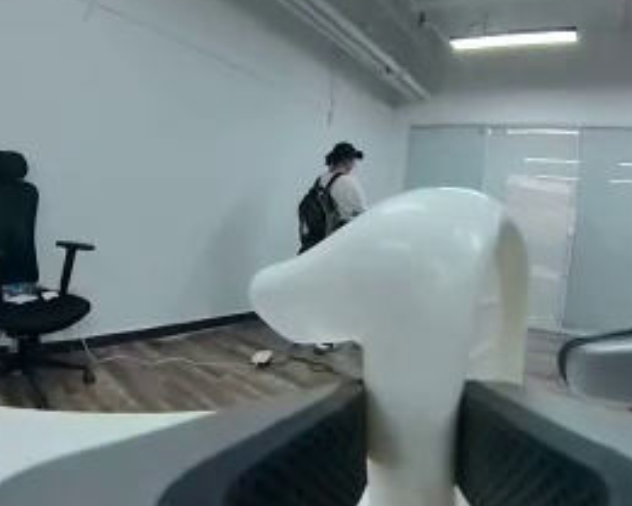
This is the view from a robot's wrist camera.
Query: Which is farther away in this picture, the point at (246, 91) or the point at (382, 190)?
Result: point at (382, 190)
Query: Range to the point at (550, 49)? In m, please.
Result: 3.30
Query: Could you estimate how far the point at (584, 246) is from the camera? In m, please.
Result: 3.19
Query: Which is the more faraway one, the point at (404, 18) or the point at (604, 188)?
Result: point at (404, 18)
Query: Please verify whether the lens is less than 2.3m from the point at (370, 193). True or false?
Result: False.
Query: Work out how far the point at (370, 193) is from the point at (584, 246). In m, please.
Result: 2.62
